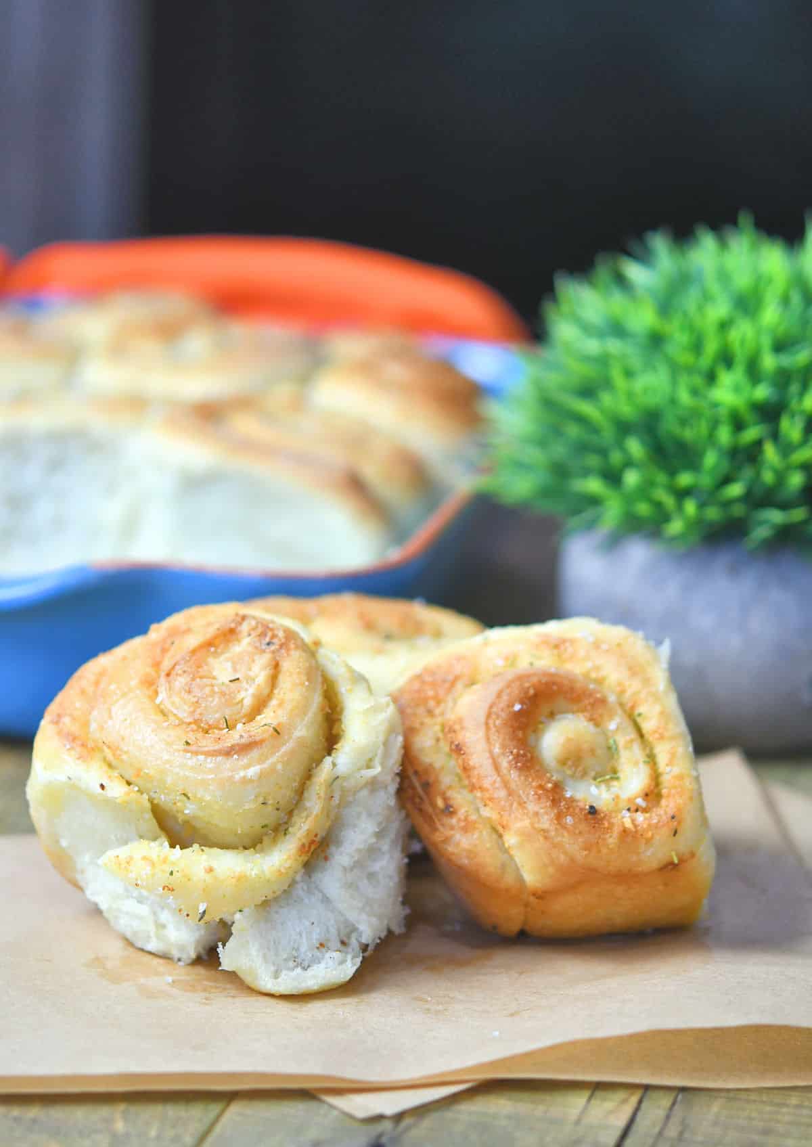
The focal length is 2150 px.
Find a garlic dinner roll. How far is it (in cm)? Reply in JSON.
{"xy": [227, 797], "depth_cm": 41.8}
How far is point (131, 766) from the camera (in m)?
0.427
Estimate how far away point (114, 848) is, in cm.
43.4
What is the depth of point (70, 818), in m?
0.436
